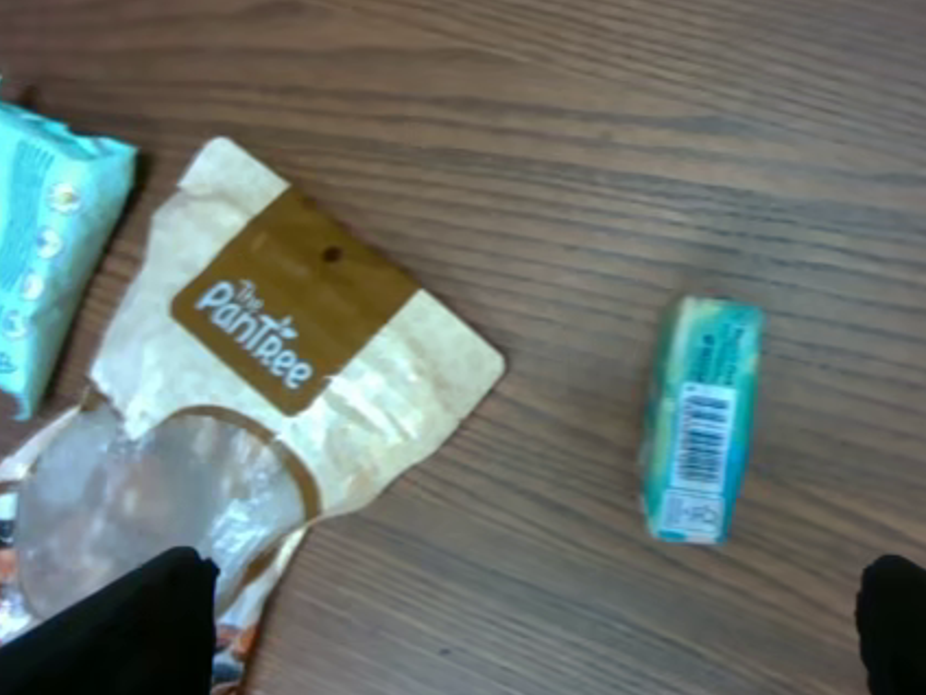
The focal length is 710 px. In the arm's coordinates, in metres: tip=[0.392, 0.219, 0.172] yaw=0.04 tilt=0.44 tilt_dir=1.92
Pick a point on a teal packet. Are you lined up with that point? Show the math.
Teal packet: pixel (33, 180)
Going straight down, the gripper lands at: (623, 415)
Gap right in the image ~ -0.232 m
Gap up in the image ~ 0.091 m
Image right, in the arm's axes = (cos(yaw), sin(yaw)) = (cos(0.04), sin(0.04)) = (0.999, 0.040)
Image up, in the arm's axes = (-sin(yaw), cos(yaw)) = (-0.040, 0.999)
Move = gap right * image right + gap up * image up = -0.232 * (0.999, 0.040) + 0.091 * (-0.040, 0.999) = (-0.235, 0.082) m
New position = tip + move = (0.392, 0.219) + (-0.235, 0.082) = (0.157, 0.301) m
Length of the move = sqrt((-0.235)**2 + 0.082**2) = 0.249 m
Lined up (within 0.02 m)? 0.249 >= 0.02, so no
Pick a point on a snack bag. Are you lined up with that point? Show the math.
Snack bag: pixel (291, 374)
Going straight down, the gripper lands at: (623, 415)
Gap right in the image ~ -0.116 m
Gap up in the image ~ 0.017 m
Image right, in the arm's axes = (cos(yaw), sin(yaw)) = (cos(0.04), sin(0.04)) = (0.999, 0.040)
Image up, in the arm's axes = (-sin(yaw), cos(yaw)) = (-0.040, 0.999)
Move = gap right * image right + gap up * image up = -0.116 * (0.999, 0.040) + 0.017 * (-0.040, 0.999) = (-0.117, 0.012) m
New position = tip + move = (0.392, 0.219) + (-0.117, 0.012) = (0.275, 0.231) m
Length of the move = sqrt((-0.117)**2 + 0.012**2) = 0.118 m
Lined up (within 0.02 m)? 0.118 >= 0.02, so no
